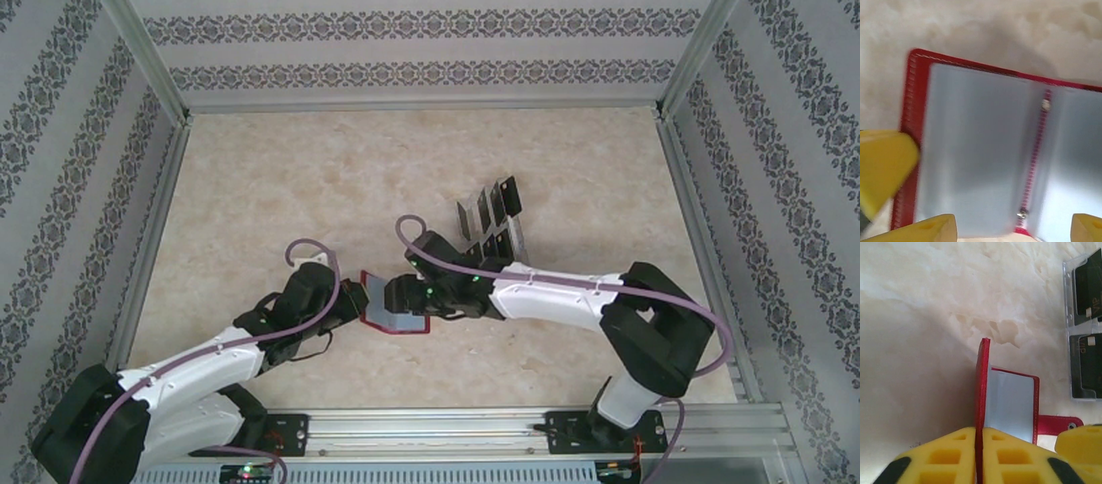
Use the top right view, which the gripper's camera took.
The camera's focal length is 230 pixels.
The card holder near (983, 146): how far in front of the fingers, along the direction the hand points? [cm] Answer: 4
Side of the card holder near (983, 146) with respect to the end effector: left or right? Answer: left
